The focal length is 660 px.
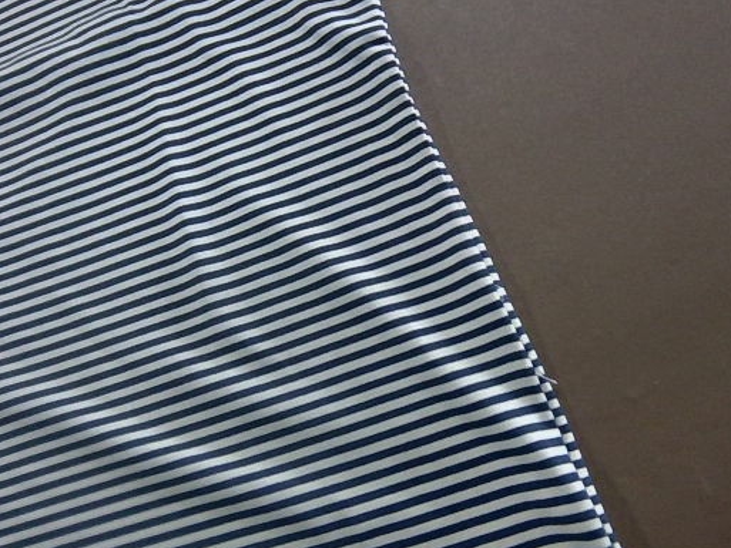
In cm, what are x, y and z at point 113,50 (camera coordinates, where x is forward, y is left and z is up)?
(30.7, 11.6, 10.4)

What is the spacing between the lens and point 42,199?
30.6 centimetres

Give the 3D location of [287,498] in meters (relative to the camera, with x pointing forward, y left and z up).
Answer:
(0.252, 0.029, -0.084)

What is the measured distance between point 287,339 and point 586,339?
0.378 feet

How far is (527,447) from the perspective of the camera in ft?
0.75

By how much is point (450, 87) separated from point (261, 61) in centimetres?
8.6

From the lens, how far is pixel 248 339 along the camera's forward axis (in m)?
0.27

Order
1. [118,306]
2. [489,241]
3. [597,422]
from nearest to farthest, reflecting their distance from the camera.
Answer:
[597,422], [489,241], [118,306]

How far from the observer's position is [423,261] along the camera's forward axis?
256 millimetres

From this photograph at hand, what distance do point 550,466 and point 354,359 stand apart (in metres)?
0.08

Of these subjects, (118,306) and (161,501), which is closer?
(161,501)

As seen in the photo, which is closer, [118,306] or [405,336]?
[405,336]

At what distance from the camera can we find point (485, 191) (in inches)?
10.15

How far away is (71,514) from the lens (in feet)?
0.90

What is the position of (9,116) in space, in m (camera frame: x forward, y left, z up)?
(0.318, 0.168, 0.075)

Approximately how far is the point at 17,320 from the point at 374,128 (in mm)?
177

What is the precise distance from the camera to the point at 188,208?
284mm

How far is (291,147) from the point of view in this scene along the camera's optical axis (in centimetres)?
28.0

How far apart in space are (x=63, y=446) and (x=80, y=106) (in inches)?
5.95

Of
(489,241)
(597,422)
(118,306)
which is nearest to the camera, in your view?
(597,422)

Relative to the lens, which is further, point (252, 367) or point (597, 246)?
point (252, 367)

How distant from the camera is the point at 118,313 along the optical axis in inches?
11.26

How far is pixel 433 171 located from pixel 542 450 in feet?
0.37
